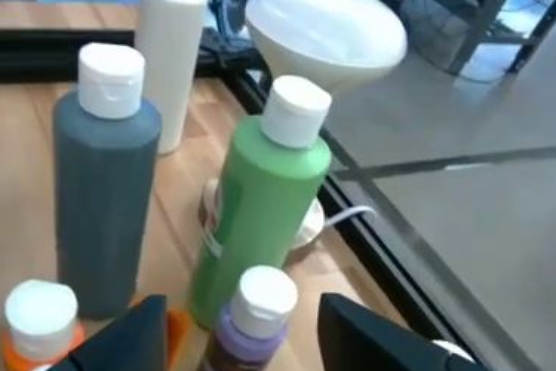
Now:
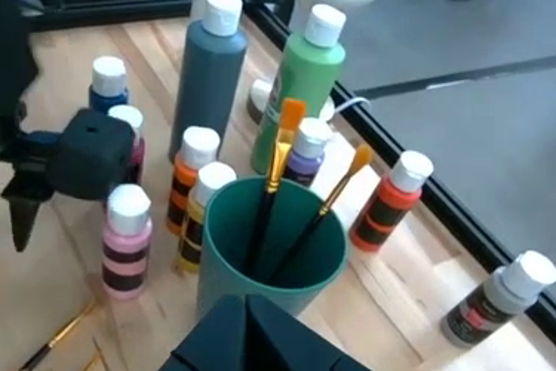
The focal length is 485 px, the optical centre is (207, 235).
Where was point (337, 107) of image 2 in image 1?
[329, 218]
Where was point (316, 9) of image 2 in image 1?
[281, 86]
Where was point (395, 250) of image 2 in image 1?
out of view
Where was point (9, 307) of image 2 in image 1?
out of view
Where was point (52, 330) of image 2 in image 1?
out of view
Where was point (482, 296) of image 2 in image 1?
out of view
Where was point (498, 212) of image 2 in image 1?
[522, 313]
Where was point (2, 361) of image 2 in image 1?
out of view
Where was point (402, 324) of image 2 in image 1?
out of view
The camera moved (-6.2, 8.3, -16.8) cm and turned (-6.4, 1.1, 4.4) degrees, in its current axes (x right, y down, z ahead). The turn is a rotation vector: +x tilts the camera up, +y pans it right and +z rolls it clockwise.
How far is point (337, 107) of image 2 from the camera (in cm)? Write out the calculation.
Match in image 1: (329, 218)
Lens distortion: small
Without the rotation = (329, 218) rotated by (6.4, -1.1, -4.4) degrees = (317, 155)
Disparity in y = 155 - 107 = 48 px
Pixels from centre = 155 - 235 = -80 px
Depth = (focal length × move down - pixels from centre × move ahead) / disparity = (485 × 8.3 - (-80) × (-16.8)) / 48 = (4025.5 - 1344) / 48 = 2681.5 / 48 = 55.9 cm
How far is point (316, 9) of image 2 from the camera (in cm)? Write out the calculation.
Match in image 1: (281, 86)
Lens distortion: small
Without the rotation = (281, 86) rotated by (6.4, -1.1, -4.4) degrees = (260, 20)
Disparity in x = 260 - 316 = -56 px
Pixels from centre = 260 - 207 = 53 px
Depth = (focal length × move right - pixels from centre × move ahead) / disparity = (485 × (-6.2) - 53 × (-16.8)) / (-56) = (-3007 - (-890.4)) / (-56) = -2116.6 / (-56) = 37.8 cm
